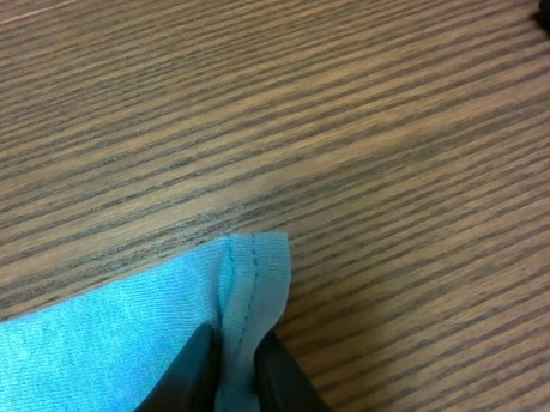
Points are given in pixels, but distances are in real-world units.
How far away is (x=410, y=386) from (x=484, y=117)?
0.261 ft

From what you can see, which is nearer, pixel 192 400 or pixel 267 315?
pixel 192 400

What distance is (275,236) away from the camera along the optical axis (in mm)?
105

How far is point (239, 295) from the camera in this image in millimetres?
98

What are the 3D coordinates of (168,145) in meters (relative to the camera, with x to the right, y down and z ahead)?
(-0.031, -0.017, 0.110)

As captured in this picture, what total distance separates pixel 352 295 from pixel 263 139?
0.162ft

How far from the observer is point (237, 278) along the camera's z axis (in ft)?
0.326

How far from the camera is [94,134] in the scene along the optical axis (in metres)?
0.108

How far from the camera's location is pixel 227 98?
0.379ft

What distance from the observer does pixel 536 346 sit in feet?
0.345

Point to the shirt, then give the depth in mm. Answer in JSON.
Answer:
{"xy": [255, 272], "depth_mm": 101}

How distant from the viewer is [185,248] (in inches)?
4.04

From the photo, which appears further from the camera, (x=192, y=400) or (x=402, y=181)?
(x=402, y=181)

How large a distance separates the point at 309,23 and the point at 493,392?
0.377ft

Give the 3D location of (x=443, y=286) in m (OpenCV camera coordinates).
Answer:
(0.044, 0.021, 0.107)

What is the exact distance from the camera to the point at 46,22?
11.7cm

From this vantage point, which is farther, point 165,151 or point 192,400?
point 165,151

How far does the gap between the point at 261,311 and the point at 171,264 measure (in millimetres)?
26
